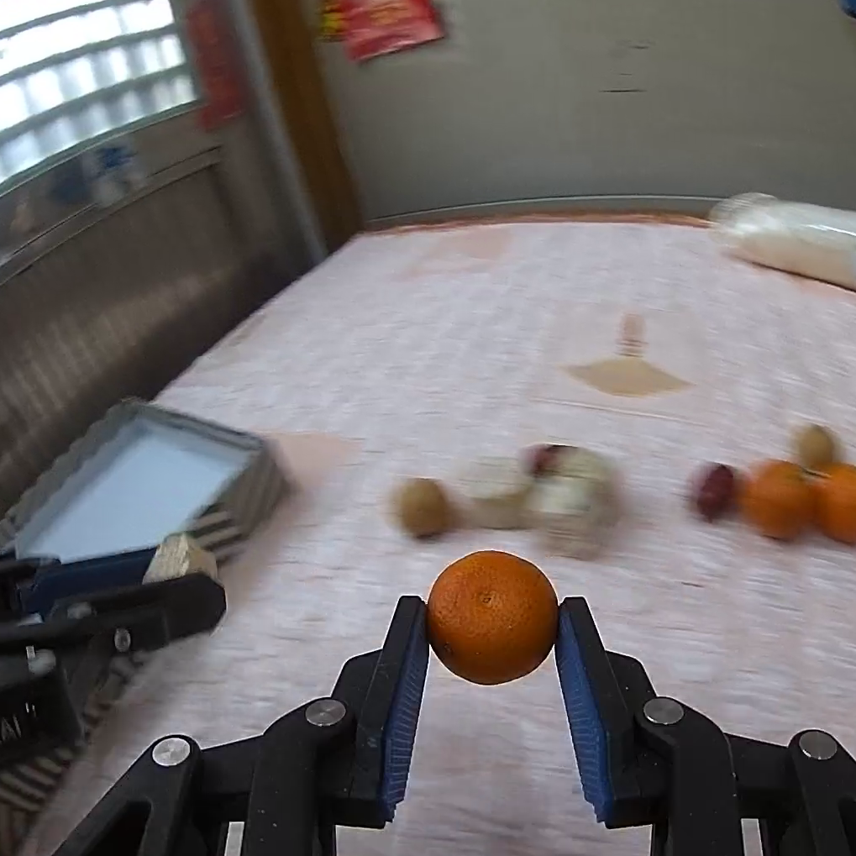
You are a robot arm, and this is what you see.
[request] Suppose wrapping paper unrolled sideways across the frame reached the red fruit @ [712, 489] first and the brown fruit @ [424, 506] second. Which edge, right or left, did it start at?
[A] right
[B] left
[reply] A
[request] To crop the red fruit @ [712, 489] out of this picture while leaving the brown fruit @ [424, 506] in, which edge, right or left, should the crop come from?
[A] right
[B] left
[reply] A
